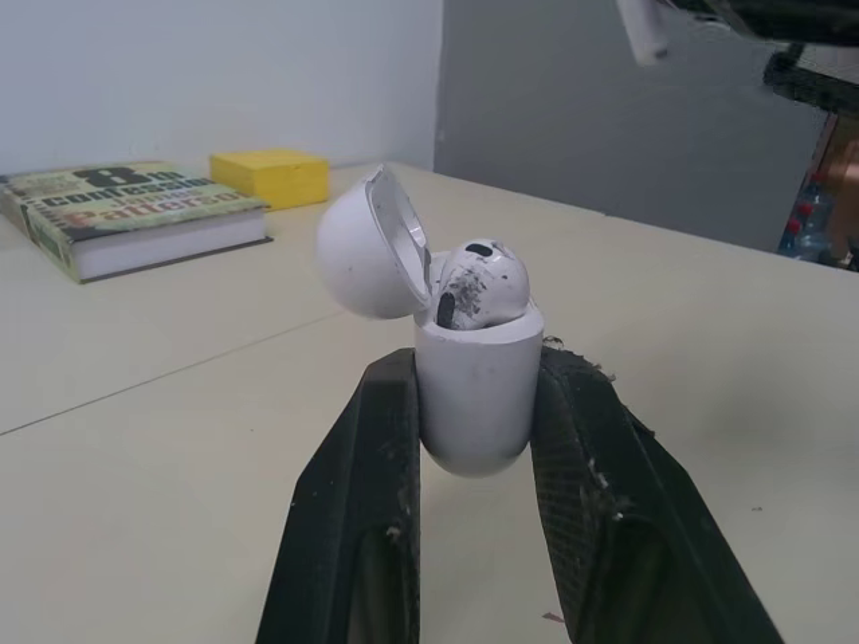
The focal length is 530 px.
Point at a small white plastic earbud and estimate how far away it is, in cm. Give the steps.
Pixel: (485, 289)
Edges: (439, 284), (528, 284)
Apparent span = 528 − 439 = 89 px
Physical span ≈ 1.3 cm
Distance = focal length × physical span / apparent span = 530 × 1.3 / 89 = 7.7 cm
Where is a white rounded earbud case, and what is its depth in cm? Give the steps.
Pixel: (478, 365)
Edges: (365, 179), (526, 442)
Apparent span = √((526 − 365)² + (442 − 179)²) = 308 px
Physical span ≈ 4.8 cm
Distance = focal length × physical span / apparent span = 530 × 4.8 / 308 = 8.3 cm
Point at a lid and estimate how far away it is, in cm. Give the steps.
Pixel: (371, 240)
Edges: (343, 194), (404, 315)
Apparent span = √((404 − 343)² + (315 − 194)²) = 136 px
Physical span ≈ 1.9 cm
Distance = focal length × physical span / apparent span = 530 × 1.9 / 136 = 7.4 cm
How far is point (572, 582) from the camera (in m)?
0.07
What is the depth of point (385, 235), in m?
0.07
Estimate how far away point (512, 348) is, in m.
0.07
